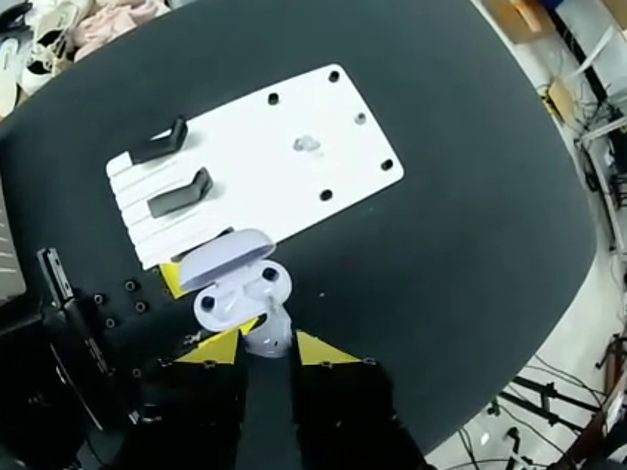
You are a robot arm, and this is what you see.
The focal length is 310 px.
Of the small white earbud at (266, 334) and the black stand at (184, 194), is the latter farther from the camera? True or false?
=> True.
How long would a straight line from the small white earbud at (266, 334) to the point at (94, 0) be?
=> About 93.4 cm apart.
Depth estimate for the lavender earbud case at (236, 276), please.
=> Roughly 14.6 cm from the viewpoint.
I'd like to know which is nearer the camera: the white board at (263, 160) or the point at (94, 0).
=> The white board at (263, 160) is closest.
Tell me the distance between the lavender earbud case at (236, 276) and the white board at (263, 160).
=> Roughly 19.5 cm in a straight line.
I want to know how far the point at (409, 288) is from the camera.
=> About 34.4 cm from the camera.
